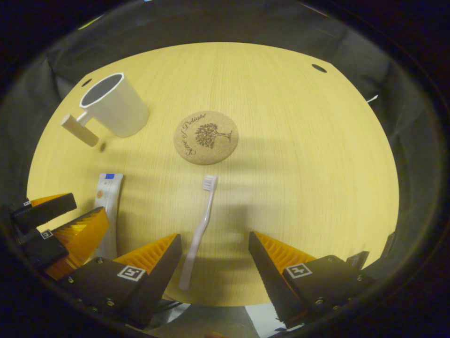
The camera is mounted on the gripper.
Does the round cork coaster @ (206, 134) measure under 6cm across?
no
Which way along the image's horizontal axis does the toothbrush @ (208, 184) need to go to meet the white cup @ (111, 103)? Reply with left or right.
left
Which direction on screen, down or up, brings the white cup @ (111, 103) to the toothbrush @ (208, 184)?
down
